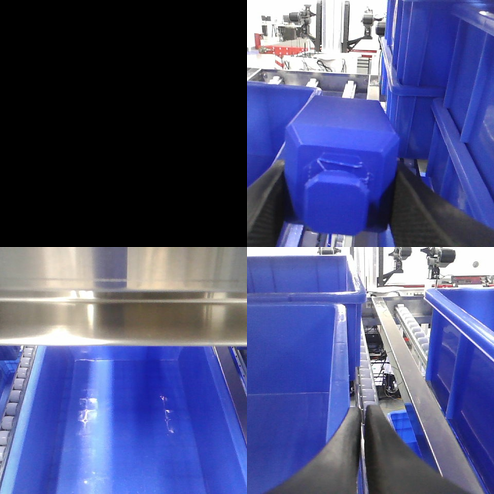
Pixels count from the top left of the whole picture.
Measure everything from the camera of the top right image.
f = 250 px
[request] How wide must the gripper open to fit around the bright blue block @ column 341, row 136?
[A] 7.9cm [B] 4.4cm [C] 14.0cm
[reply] B
